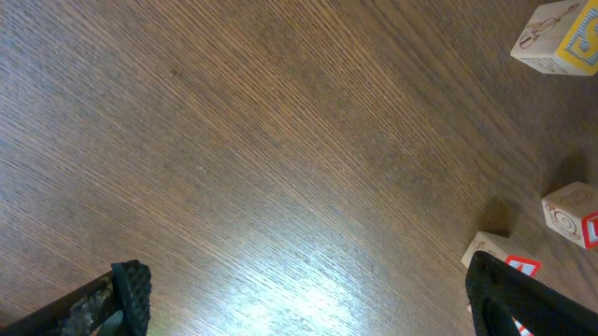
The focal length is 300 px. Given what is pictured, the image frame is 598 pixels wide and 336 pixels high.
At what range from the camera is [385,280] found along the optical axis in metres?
0.237

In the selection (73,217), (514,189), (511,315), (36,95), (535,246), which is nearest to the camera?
(511,315)

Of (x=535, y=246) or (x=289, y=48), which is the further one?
(x=535, y=246)

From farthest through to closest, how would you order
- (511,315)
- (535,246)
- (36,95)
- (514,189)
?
(535,246) > (514,189) > (36,95) > (511,315)

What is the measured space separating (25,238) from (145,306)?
163mm

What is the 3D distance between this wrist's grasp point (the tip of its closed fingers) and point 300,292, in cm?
14.9

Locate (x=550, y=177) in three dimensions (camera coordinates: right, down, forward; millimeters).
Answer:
(185, 7, 222)

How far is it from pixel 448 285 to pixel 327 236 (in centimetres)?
11.7

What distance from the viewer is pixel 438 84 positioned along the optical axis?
186mm

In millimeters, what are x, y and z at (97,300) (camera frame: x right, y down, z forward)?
(-48, 31, 71)

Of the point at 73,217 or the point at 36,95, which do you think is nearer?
the point at 36,95

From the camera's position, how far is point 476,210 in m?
0.224

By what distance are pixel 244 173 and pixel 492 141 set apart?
16.8cm

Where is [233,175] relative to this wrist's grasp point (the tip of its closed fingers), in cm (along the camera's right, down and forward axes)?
(-4.1, -2.9, 9.6)

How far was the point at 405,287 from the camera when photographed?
243 mm

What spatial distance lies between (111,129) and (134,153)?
18 millimetres

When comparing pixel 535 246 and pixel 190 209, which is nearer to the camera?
pixel 190 209

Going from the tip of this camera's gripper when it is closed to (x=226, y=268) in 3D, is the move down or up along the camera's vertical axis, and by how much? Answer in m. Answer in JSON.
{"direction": "down", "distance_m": 0.037}

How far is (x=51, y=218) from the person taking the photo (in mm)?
187

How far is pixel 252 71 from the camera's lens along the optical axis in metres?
0.171

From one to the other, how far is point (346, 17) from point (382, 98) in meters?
0.051

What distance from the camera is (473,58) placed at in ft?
0.601

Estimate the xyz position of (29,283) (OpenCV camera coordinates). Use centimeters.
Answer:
(-18.1, 7.7, 20.1)

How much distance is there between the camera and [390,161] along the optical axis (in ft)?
0.660

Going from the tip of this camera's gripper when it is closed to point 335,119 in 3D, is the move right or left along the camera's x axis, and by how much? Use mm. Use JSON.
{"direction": "right", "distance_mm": 23}

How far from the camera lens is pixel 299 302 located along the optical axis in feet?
0.771
